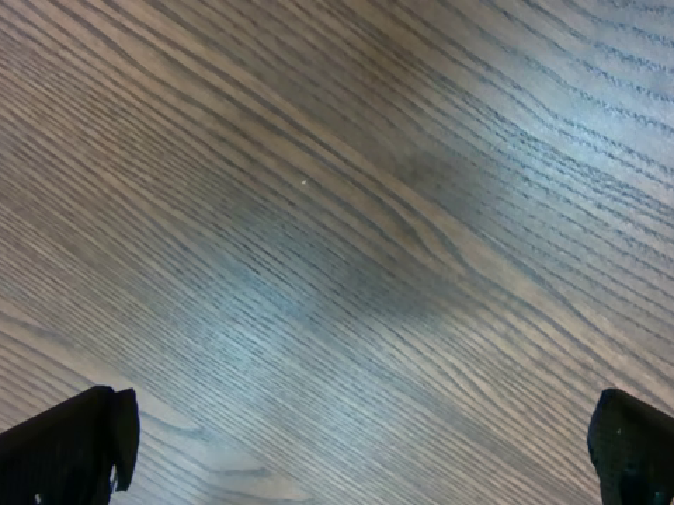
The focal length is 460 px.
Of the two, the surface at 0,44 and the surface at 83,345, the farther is the surface at 83,345.
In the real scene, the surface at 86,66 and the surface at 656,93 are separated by 217 millimetres, point to point.
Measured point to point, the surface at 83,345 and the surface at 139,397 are 38 millimetres apart.
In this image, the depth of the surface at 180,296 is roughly 213 millimetres.
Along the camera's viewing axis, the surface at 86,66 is 186 millimetres out.
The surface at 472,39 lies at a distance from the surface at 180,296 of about 163 millimetres.
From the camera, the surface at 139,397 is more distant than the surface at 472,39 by 75 millimetres.
